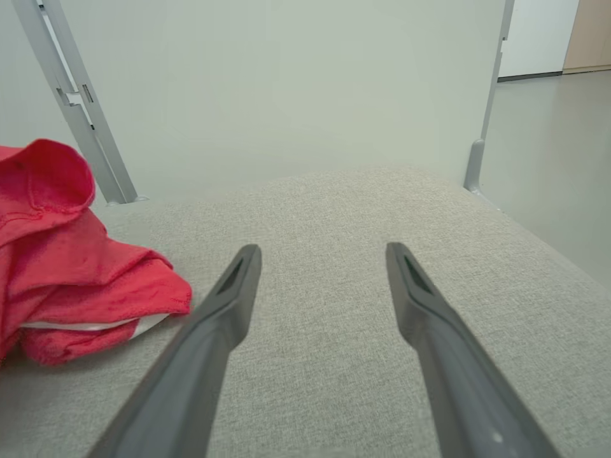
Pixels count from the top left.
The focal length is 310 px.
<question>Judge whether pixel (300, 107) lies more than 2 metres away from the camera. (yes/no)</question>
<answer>No</answer>
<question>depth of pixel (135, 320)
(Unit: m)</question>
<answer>About 0.224 metres</answer>
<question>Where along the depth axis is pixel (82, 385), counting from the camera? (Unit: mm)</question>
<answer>About 207 millimetres</answer>
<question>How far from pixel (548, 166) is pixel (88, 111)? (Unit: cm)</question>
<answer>About 193.2 centimetres</answer>
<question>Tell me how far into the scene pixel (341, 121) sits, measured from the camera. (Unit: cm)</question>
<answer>About 79.8 centimetres</answer>
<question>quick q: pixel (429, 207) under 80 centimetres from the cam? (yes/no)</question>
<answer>Yes</answer>
